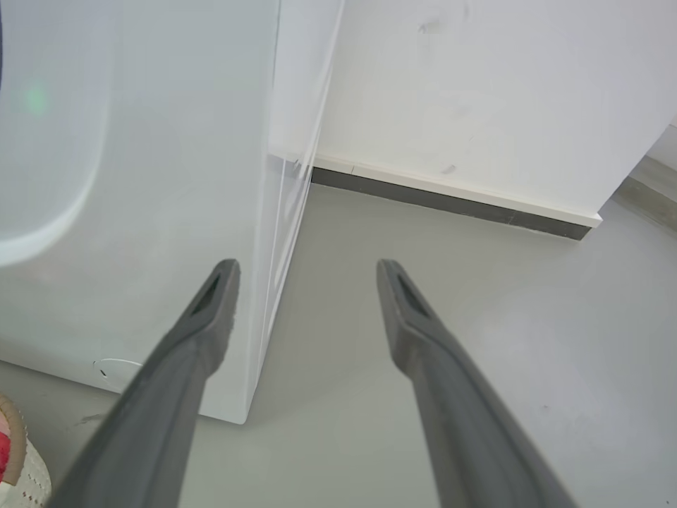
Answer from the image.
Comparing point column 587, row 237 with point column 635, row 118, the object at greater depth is point column 587, row 237.
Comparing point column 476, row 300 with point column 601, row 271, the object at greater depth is point column 601, row 271.
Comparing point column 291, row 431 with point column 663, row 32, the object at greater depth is point column 663, row 32.
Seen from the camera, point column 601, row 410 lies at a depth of 57.5 cm.
